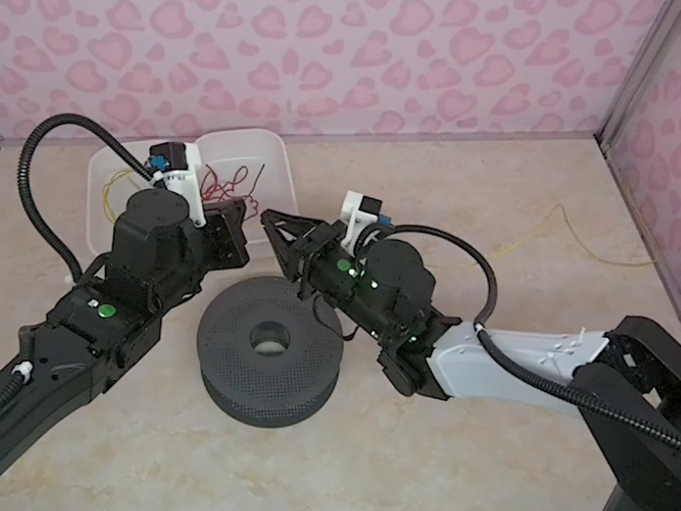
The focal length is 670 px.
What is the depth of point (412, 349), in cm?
68.4
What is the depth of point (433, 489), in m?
0.847
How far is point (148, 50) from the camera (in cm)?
111.8
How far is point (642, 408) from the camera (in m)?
0.481
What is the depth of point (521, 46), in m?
1.117
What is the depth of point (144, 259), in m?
0.572
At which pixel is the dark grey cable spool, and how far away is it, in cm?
(281, 379), 86.3 cm
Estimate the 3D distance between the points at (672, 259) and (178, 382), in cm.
83.1
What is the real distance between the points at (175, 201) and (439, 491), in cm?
53.5
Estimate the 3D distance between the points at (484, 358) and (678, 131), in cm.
72.4
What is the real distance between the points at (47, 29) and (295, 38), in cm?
40.7
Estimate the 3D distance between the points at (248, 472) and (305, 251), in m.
0.329
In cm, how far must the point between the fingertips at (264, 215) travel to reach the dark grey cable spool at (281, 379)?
21.9
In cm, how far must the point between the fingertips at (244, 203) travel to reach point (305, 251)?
10.3
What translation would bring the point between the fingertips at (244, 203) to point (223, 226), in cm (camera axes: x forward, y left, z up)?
-10.6, 1.9, -2.2
